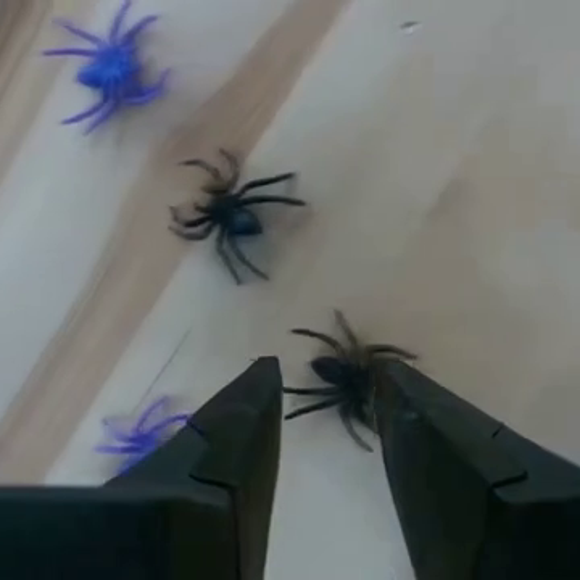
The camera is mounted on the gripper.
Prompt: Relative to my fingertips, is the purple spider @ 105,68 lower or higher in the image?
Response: Higher

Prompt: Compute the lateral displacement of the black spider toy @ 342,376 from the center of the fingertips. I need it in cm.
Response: 0.3cm to the right

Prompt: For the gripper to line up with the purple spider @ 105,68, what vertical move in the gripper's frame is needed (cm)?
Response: 6.5cm up

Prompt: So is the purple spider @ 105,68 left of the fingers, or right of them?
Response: Left

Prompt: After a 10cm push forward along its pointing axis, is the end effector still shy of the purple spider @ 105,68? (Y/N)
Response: N

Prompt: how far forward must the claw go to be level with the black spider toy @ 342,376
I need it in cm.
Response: 1.6cm

